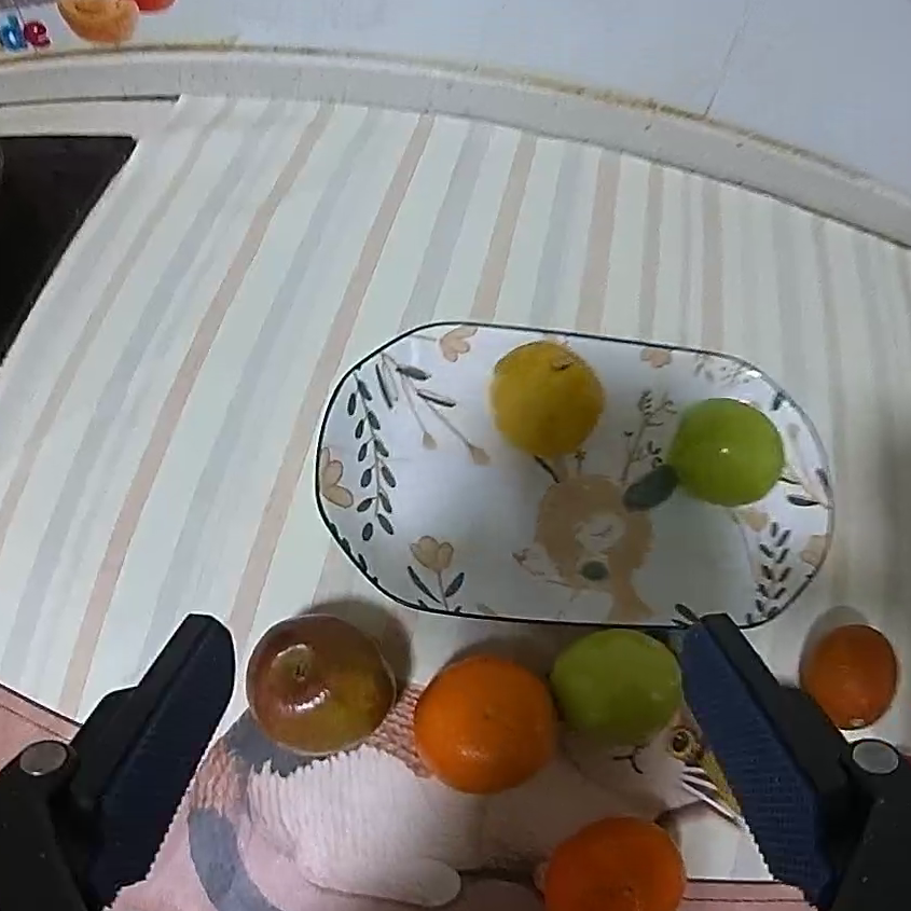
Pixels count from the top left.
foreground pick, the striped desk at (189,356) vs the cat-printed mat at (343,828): The cat-printed mat.
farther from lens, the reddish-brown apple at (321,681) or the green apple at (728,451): The green apple.
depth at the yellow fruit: 307mm.
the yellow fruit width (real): 57mm.
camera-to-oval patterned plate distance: 335mm.
